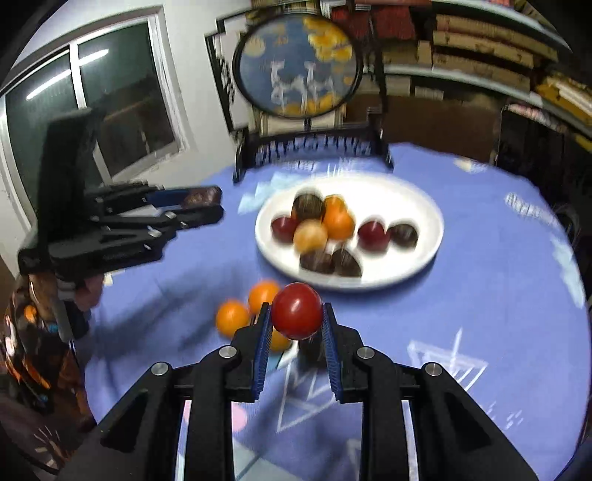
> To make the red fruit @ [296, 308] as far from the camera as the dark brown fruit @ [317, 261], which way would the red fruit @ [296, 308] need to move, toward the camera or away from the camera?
away from the camera
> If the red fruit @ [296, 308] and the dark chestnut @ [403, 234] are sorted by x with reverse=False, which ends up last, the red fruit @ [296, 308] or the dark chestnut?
the dark chestnut
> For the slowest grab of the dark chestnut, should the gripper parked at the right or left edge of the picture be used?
left
